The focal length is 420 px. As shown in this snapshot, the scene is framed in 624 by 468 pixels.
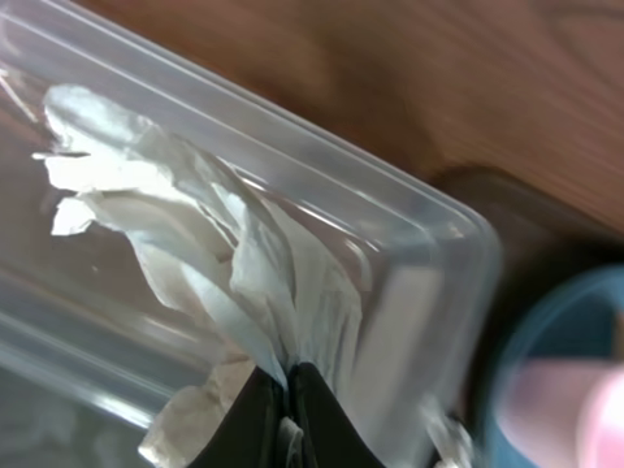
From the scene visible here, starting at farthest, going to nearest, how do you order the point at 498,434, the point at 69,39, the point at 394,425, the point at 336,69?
the point at 336,69
the point at 498,434
the point at 69,39
the point at 394,425

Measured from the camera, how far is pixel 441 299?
20.4 centimetres

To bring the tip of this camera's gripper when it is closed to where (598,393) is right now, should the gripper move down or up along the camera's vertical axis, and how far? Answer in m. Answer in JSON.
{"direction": "down", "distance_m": 0.038}

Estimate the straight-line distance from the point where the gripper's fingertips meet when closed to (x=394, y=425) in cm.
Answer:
11.4

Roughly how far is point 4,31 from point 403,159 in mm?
253

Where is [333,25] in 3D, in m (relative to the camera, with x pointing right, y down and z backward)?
(0.014, -0.143, -0.290)

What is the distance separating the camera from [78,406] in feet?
0.744

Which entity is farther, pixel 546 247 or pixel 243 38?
pixel 546 247

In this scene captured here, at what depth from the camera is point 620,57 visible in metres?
0.329

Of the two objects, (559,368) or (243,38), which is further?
(243,38)

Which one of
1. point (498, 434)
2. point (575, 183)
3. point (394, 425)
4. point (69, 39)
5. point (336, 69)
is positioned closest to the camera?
point (394, 425)

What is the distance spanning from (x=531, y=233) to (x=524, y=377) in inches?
3.82

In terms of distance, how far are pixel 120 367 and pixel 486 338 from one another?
22.7 cm

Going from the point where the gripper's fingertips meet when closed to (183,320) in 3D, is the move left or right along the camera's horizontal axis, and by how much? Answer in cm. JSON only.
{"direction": "left", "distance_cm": 6.8}

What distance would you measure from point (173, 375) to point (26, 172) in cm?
14.7

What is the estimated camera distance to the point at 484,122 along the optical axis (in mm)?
301

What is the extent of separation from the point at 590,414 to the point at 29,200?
30.9cm

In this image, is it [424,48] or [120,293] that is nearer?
[120,293]

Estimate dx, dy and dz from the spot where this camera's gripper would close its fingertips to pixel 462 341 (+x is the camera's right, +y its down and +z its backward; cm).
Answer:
(6.9, 1.0, -8.2)

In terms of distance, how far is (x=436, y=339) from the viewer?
0.193 metres

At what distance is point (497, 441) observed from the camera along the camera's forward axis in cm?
24.8

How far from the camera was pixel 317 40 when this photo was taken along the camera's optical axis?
286mm

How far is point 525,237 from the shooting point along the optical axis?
11.60 inches

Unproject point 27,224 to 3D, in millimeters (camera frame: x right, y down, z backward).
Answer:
(-165, -6, -233)

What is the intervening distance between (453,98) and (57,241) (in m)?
0.272

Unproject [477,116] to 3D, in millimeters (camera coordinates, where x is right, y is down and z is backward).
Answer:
(114, -82, -301)

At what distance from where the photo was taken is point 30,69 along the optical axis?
0.239 m
